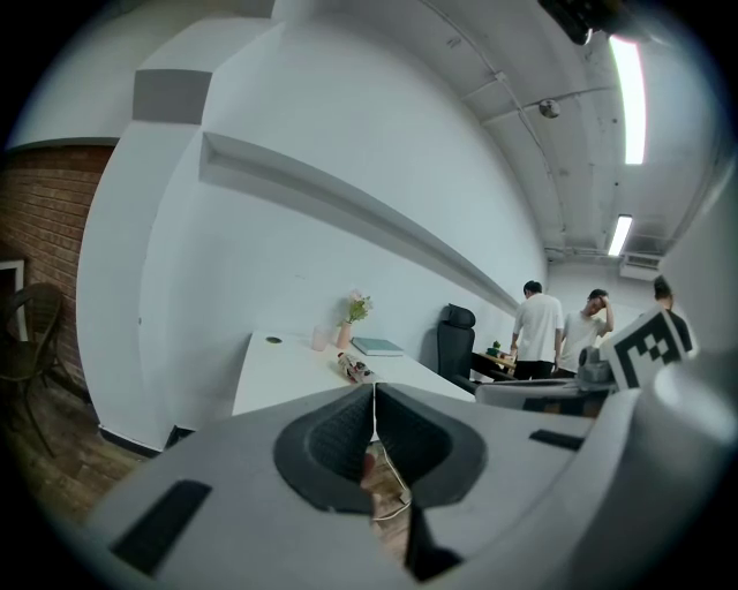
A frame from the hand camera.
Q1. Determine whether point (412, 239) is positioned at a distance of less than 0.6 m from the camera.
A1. No

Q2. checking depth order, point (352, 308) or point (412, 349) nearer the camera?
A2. That's point (352, 308).

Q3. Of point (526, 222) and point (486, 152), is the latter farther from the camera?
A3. No

